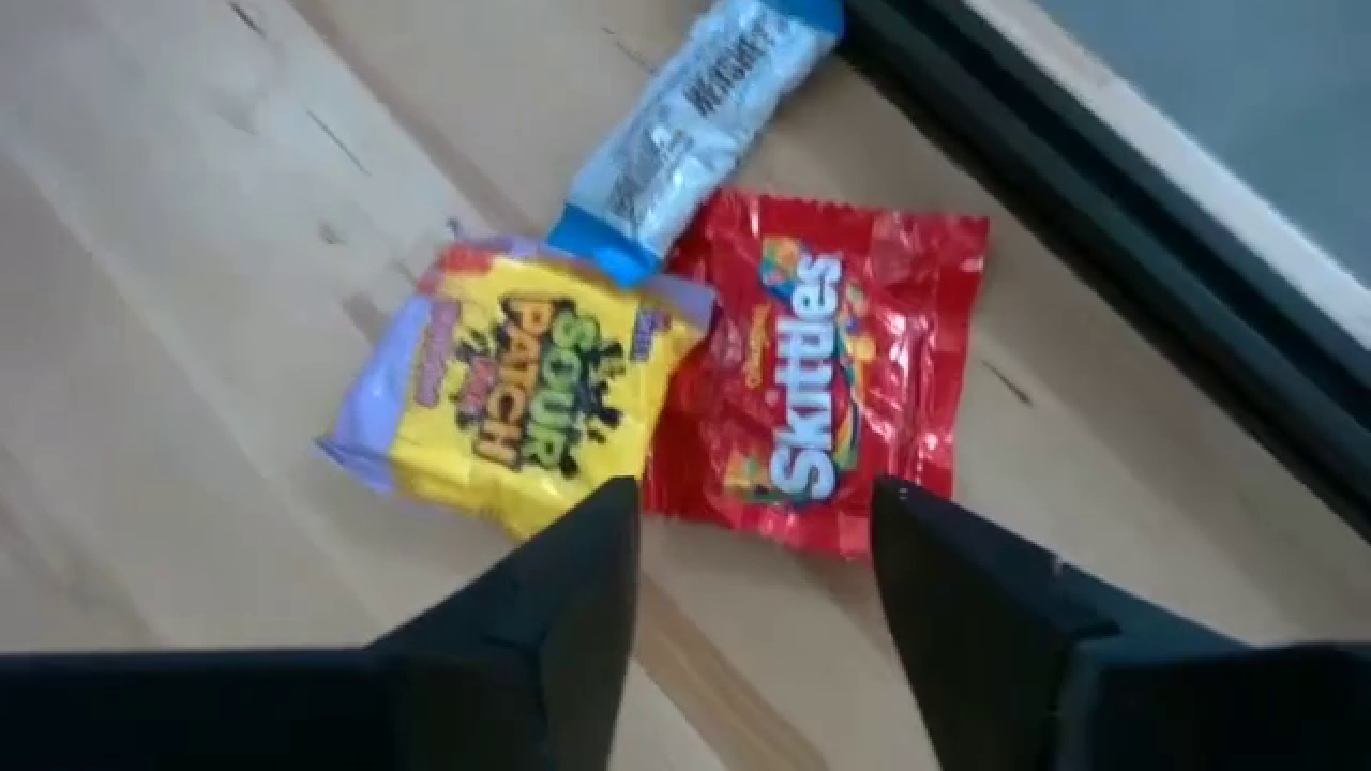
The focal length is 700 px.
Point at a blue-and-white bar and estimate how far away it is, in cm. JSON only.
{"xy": [697, 108], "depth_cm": 16.3}
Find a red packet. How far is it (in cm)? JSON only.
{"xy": [817, 369], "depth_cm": 15.7}
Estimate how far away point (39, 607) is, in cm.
17.8
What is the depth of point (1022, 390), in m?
0.164
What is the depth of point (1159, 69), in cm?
16.9
